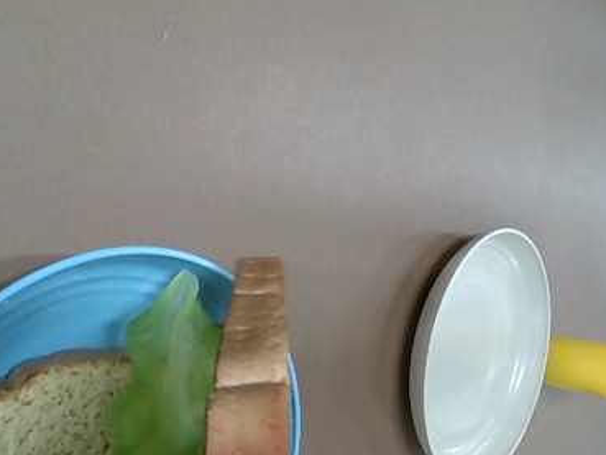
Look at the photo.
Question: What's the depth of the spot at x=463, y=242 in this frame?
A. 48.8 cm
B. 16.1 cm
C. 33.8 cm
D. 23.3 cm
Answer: A.

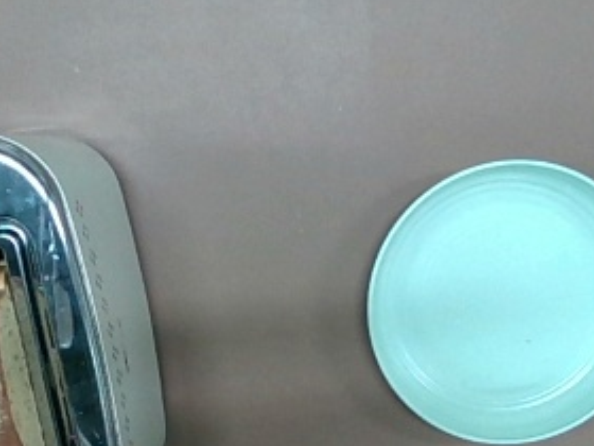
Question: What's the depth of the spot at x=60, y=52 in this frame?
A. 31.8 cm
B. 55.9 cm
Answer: B.

